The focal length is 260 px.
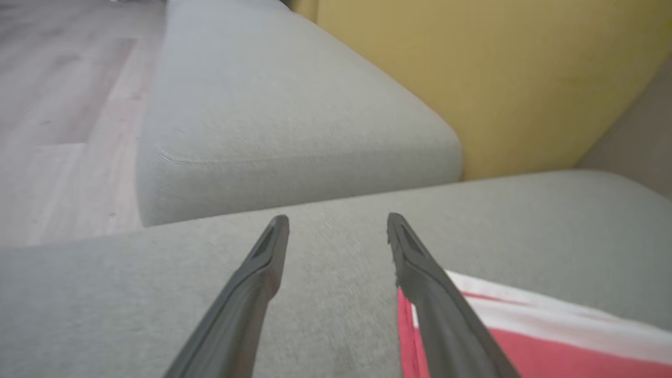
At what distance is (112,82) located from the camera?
1.089 metres

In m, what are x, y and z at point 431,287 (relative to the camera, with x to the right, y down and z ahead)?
(0.027, 0.024, 0.071)

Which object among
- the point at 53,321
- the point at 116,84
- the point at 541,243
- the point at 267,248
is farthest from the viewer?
the point at 116,84

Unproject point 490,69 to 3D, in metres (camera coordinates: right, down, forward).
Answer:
(0.296, -0.254, 0.483)

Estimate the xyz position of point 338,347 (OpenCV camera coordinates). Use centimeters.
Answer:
(0.1, 8.3, 14.2)

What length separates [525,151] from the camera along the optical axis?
48.5cm

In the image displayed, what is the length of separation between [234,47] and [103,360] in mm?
592

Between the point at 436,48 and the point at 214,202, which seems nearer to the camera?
the point at 214,202

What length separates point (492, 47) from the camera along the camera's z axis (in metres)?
0.475

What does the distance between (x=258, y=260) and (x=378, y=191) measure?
0.354 meters

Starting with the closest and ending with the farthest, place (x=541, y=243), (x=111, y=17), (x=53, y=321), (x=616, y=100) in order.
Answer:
(x=53, y=321) → (x=541, y=243) → (x=616, y=100) → (x=111, y=17)

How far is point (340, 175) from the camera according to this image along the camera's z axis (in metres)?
0.384

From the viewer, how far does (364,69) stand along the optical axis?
647 mm

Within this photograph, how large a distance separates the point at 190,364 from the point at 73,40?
220.7 cm

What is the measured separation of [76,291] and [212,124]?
248mm

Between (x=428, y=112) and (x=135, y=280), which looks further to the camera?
(x=428, y=112)

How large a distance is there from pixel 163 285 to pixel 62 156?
91.3 cm

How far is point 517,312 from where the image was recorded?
17.3 centimetres

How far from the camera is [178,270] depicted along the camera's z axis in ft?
0.548

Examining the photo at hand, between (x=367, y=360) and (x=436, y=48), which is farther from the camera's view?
(x=436, y=48)

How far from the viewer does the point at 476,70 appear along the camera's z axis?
19.97 inches

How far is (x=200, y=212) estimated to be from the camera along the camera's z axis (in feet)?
1.056

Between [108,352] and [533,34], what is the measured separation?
2.098 ft
